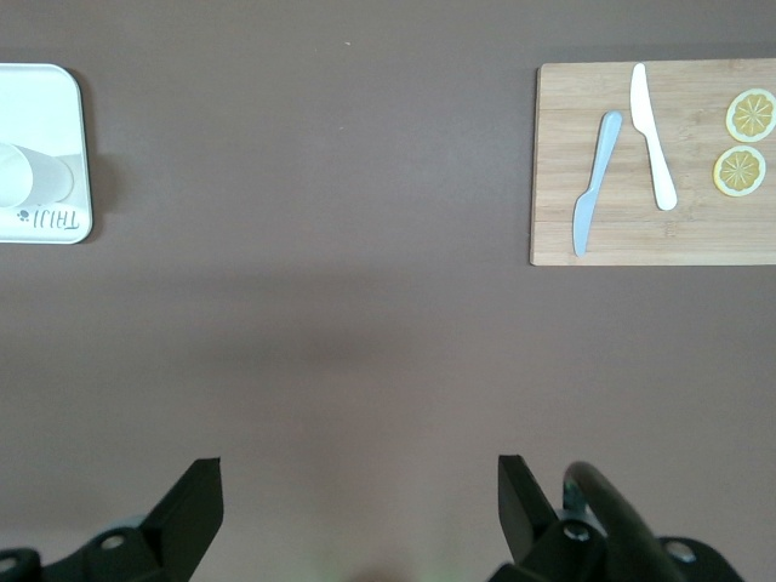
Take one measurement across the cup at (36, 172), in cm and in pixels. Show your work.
True size ≈ 6.3 cm
Opposite edges: (36, 152), (36, 204)
Size in the image = 204 − 152 = 52 px
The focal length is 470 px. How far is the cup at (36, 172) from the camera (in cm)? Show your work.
Distance = focal length × true size ÷ size in the image = 470 × 6.3 ÷ 52 = 56.9 cm
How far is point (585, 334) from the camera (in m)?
0.61
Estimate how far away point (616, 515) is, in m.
0.10
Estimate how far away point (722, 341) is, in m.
0.61
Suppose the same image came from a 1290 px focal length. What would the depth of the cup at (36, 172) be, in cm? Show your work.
Distance = focal length × true size ÷ size in the image = 1290 × 6.3 ÷ 52 = 156.3 cm
